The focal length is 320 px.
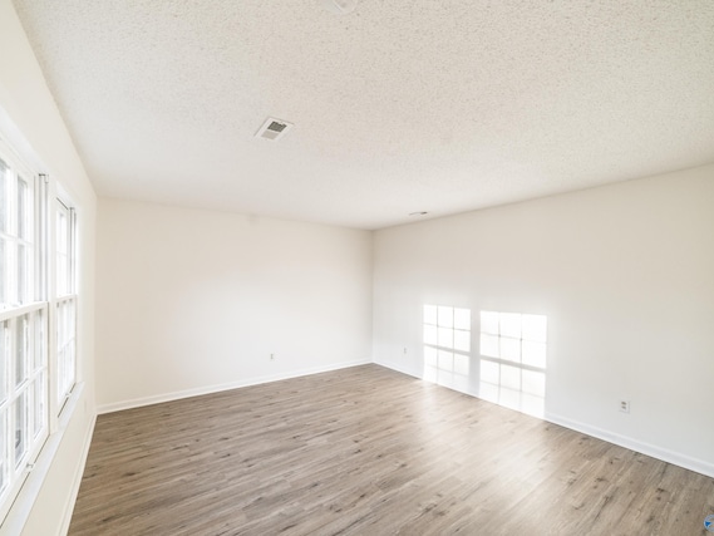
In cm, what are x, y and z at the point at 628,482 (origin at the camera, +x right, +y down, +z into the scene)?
(212, 168, 251)

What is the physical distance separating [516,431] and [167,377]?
4.19 meters

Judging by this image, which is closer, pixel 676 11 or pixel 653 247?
pixel 676 11

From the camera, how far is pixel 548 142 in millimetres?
2220

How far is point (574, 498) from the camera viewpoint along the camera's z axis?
232 cm

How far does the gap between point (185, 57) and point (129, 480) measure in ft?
9.74

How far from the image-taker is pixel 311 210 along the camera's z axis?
14.6 feet

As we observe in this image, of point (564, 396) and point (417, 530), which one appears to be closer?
point (417, 530)

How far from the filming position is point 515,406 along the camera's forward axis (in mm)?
3910

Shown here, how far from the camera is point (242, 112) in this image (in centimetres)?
188

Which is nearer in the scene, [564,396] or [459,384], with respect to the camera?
[564,396]

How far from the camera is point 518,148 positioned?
7.65ft

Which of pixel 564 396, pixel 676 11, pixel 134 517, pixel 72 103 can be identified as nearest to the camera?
pixel 676 11

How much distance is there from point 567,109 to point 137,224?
4.52 meters

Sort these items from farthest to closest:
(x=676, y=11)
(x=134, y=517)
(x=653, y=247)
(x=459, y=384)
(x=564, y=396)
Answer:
(x=459, y=384), (x=564, y=396), (x=653, y=247), (x=134, y=517), (x=676, y=11)

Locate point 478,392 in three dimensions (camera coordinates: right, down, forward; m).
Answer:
(1.64, 1.67, 4.34)

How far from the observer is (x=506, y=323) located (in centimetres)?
402

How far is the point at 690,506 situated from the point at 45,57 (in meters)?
4.58

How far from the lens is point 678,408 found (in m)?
2.75

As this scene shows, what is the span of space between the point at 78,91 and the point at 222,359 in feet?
12.1

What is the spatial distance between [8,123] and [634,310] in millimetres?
4364

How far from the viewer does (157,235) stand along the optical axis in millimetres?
4172

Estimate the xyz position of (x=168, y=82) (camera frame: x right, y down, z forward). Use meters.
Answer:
(-0.92, -0.91, 1.60)
